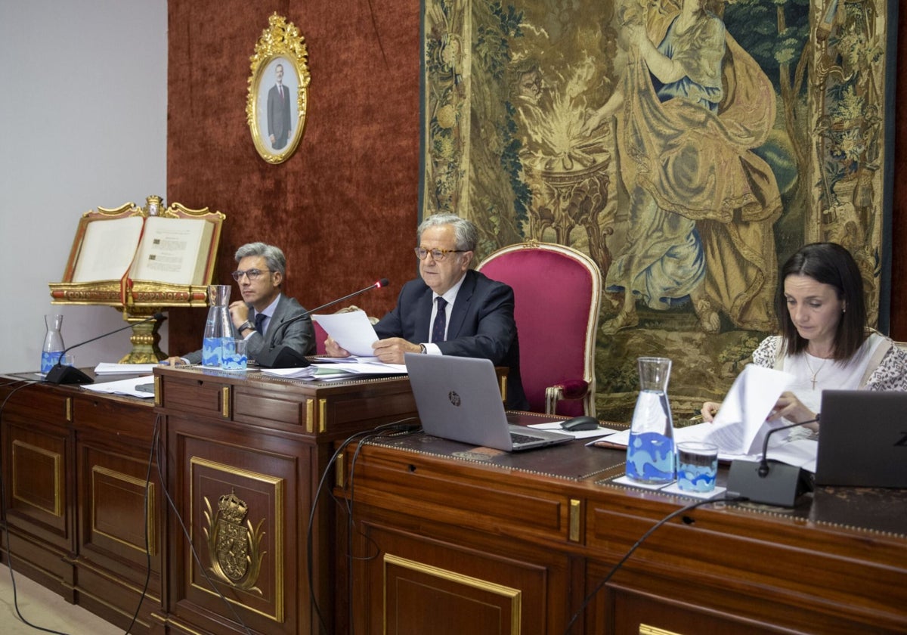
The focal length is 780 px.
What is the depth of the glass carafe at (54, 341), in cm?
312.7
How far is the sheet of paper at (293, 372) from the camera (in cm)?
212.1
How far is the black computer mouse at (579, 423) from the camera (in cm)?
200.2
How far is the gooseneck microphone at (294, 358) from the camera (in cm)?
224.4
